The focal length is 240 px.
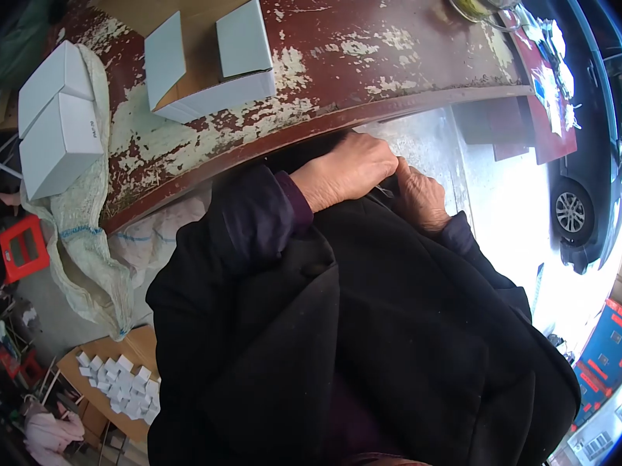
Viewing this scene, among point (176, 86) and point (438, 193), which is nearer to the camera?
point (176, 86)

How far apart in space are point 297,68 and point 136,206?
252 mm

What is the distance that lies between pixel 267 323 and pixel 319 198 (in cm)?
13.3

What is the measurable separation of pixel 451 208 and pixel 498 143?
1.679 feet

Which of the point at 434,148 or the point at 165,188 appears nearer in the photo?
the point at 165,188

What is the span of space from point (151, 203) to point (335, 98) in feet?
0.810

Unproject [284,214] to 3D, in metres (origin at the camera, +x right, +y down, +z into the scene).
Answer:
(-0.024, -0.017, 0.211)

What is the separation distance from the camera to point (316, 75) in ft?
0.769

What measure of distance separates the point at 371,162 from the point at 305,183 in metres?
0.079

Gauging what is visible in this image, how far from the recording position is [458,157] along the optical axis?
1030 millimetres

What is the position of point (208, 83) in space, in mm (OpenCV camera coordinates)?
(-115, -167, 212)

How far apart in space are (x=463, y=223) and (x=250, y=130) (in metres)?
0.299

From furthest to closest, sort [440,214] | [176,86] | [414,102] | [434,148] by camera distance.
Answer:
[434,148], [440,214], [414,102], [176,86]

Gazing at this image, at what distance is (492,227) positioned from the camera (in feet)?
3.989

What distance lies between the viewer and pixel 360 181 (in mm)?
245

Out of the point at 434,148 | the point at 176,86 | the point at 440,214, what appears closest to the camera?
the point at 176,86

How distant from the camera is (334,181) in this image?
235mm

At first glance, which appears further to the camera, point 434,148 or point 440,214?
point 434,148

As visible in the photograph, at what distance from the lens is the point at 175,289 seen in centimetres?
20.1

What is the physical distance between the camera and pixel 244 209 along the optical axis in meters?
0.213

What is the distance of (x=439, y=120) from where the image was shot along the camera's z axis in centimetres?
95.3

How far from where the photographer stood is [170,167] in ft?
0.795

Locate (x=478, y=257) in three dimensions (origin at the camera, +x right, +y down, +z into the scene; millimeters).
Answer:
(230, 33, 270)
